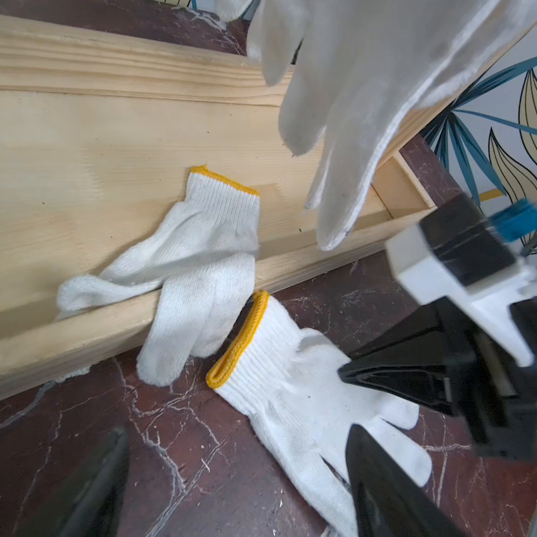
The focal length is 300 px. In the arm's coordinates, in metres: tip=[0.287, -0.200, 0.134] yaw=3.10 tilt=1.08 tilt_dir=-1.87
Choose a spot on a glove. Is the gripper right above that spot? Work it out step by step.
Glove: pixel (152, 265)
Where the gripper would land: (154, 451)
Gap right in the image ≈ -0.022 m
Gap up in the image ≈ 0.110 m
Image right, in the arm's axes = (cos(yaw), sin(yaw)) = (cos(3.10), sin(3.10)) = (-0.999, 0.042)
Image up, in the arm's axes = (-sin(yaw), cos(yaw)) = (-0.042, -0.999)
Move = gap right × image right + gap up × image up = -0.022 × (-0.999, 0.042) + 0.110 × (-0.042, -0.999) = (0.017, -0.111) m
Goal = tip + move = (0.287, -0.200) + (0.017, -0.111) = (0.304, -0.311) m
Length of the move = √(0.017² + (-0.111)²) = 0.112 m
Lined up (within 0.02 m)? 0.112 ≥ 0.02, so no
